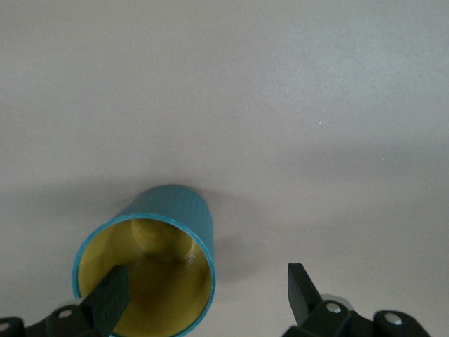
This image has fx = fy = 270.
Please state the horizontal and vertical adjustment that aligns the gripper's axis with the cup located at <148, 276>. left by 51 millimeters; down by 31 millimeters
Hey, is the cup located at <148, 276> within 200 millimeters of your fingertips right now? yep
